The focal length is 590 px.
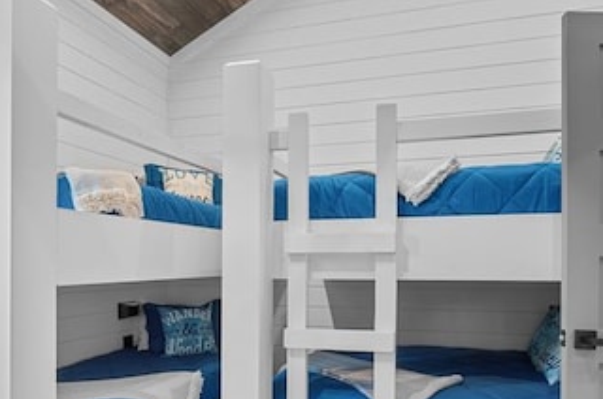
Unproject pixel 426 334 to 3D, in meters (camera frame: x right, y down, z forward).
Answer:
(0.78, 0.84, 3.61)

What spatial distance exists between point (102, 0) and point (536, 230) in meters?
2.81

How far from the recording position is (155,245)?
236 cm

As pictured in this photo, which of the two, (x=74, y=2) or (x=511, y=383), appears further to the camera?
(x=74, y=2)

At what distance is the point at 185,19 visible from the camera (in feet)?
13.4

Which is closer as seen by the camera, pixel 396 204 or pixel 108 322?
pixel 396 204

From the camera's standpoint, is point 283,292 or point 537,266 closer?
point 537,266

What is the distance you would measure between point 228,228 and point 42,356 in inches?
35.3

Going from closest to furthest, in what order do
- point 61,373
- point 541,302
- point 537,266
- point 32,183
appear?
point 32,183
point 537,266
point 61,373
point 541,302

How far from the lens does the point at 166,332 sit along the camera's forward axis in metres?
3.37

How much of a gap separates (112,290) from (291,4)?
2213mm

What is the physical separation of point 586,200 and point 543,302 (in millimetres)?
1801

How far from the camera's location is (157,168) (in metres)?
3.35

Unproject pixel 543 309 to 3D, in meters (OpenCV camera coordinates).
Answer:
(1.41, 0.65, 3.41)

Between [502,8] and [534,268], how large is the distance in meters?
2.09

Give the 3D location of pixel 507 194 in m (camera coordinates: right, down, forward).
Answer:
(0.77, -0.01, 2.24)

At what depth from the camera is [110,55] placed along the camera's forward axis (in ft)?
12.3

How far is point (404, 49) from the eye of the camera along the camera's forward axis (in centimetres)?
384

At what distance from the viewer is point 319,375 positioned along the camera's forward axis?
2544 mm

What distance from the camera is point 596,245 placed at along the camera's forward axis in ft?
5.91

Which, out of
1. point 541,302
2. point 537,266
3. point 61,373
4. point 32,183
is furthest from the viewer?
point 541,302

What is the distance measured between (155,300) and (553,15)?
3006 mm

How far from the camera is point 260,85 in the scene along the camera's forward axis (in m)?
2.46
